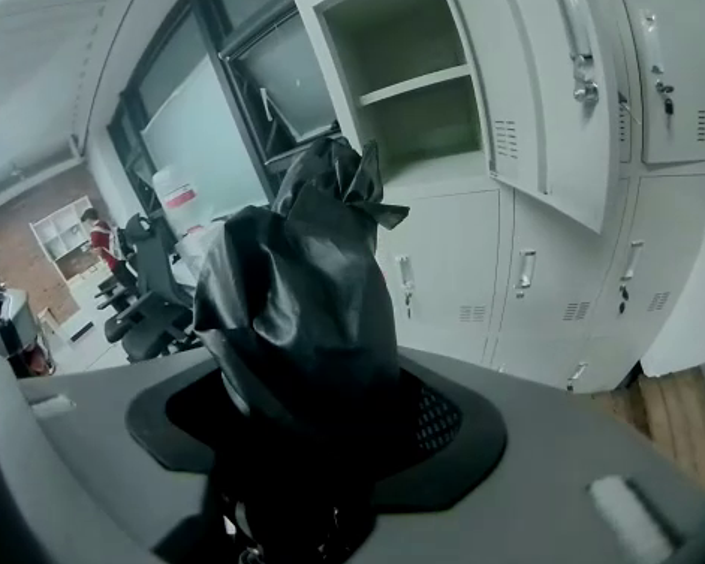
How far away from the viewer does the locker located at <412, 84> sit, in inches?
13.5 in
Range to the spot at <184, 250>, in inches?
48.8 in
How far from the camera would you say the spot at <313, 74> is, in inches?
39.4 in
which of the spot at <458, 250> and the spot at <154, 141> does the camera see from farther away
the spot at <154, 141>
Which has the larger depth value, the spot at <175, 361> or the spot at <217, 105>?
the spot at <217, 105>
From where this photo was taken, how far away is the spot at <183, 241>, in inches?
47.2 in
